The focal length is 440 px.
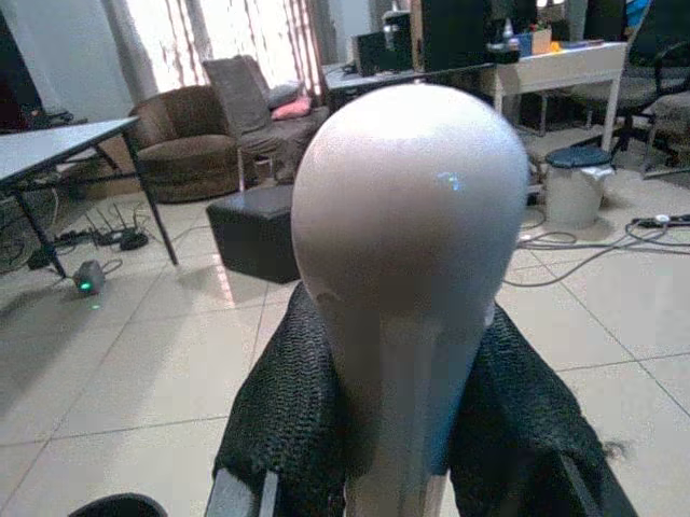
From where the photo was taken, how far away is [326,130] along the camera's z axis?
6.3 cm

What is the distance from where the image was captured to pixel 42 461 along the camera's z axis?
1.103m

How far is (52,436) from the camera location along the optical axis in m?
1.167

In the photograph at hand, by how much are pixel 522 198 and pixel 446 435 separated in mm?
37

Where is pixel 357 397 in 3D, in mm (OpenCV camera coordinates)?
(1, 19, 61)

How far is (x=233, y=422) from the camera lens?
0.062 metres

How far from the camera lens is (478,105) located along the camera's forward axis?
63 millimetres

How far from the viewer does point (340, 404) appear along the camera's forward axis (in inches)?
2.50

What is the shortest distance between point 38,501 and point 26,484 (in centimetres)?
7.5

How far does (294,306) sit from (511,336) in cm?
3.5

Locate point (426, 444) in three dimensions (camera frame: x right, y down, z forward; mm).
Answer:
(12, 28, 66)

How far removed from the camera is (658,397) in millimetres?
1028

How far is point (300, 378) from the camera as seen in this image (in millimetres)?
62

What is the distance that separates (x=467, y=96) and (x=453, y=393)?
42mm

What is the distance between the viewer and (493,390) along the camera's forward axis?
0.063 metres

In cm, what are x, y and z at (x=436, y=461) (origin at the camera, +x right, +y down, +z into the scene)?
(1.4, 3.3, 7.2)

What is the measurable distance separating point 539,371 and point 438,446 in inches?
0.77
